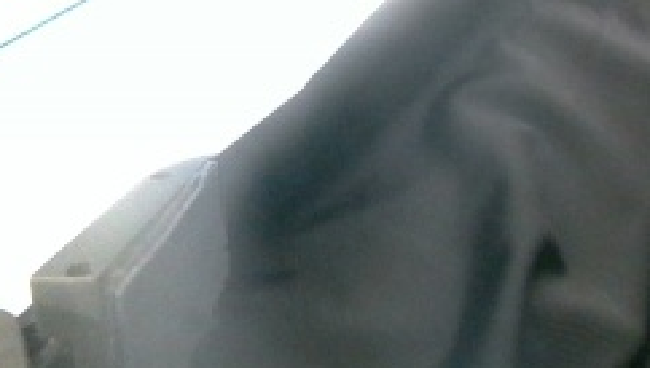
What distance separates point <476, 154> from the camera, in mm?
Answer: Around 183mm.
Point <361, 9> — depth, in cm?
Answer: Around 24.7cm.
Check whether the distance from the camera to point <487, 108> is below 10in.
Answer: Yes.
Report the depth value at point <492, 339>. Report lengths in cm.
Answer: Around 15.0cm.
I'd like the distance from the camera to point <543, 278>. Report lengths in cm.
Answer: Around 15.6cm.
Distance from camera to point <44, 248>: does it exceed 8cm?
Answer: Yes.
